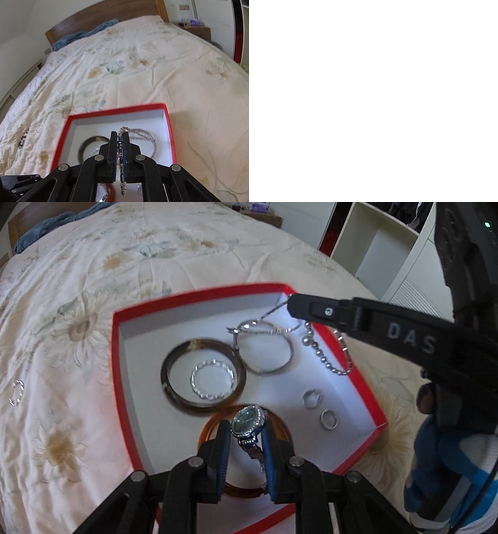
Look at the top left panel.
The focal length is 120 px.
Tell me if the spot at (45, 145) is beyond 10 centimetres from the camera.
yes
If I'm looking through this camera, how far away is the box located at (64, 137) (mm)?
About 210 millimetres from the camera.
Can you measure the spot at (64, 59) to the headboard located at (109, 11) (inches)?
It comes to 38 inches.
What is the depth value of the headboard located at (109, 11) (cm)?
It's about 122 centimetres away.
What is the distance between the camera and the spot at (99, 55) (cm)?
61 centimetres.
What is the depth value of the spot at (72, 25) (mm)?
1326 millimetres.
